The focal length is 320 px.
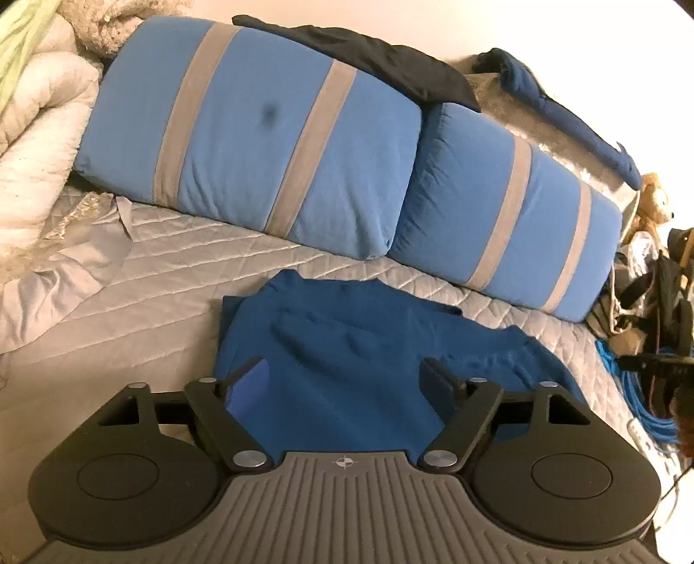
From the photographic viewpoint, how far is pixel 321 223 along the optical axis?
520 millimetres

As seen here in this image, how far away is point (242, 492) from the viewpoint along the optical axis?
5.2 cm

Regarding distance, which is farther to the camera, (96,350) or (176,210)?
(176,210)

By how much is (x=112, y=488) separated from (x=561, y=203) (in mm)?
751

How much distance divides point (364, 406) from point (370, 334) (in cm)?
10.8

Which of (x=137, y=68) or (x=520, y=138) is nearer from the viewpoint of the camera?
(x=137, y=68)

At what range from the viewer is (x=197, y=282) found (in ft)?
1.297

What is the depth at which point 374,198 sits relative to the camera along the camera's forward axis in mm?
515

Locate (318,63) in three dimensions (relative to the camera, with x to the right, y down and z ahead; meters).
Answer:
(-0.041, -0.366, 0.425)

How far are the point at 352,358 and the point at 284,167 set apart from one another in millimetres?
309

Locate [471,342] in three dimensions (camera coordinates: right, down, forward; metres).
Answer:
(0.192, 0.076, 0.456)

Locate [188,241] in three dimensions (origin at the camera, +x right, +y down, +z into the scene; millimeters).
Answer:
(-237, -76, 452)

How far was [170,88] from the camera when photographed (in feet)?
1.206

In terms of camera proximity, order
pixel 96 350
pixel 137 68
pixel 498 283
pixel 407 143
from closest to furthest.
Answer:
pixel 96 350 < pixel 137 68 < pixel 407 143 < pixel 498 283

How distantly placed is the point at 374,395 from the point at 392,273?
0.981 ft

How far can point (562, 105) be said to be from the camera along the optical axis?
49.4 centimetres

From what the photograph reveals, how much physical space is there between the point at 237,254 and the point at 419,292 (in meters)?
0.307

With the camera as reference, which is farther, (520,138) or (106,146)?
(520,138)

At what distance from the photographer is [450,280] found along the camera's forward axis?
0.614m

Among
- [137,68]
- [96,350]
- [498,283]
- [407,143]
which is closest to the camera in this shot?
[96,350]

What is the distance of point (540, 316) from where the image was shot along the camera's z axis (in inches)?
24.03

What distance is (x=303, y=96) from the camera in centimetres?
43.3

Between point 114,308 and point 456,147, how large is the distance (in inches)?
22.74
